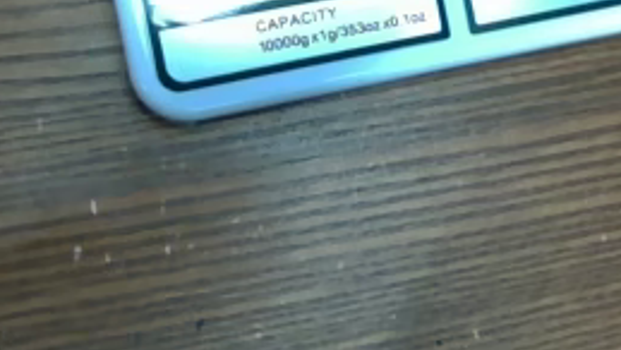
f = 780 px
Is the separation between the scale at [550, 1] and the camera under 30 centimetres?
yes
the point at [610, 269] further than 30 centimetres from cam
no
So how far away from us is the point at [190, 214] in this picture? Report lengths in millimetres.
approx. 190 millimetres
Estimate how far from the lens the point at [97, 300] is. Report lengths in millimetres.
approx. 187 millimetres
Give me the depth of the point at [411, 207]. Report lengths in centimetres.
approx. 19.7 centimetres
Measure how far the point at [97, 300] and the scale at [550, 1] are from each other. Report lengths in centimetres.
approx. 12.9 centimetres
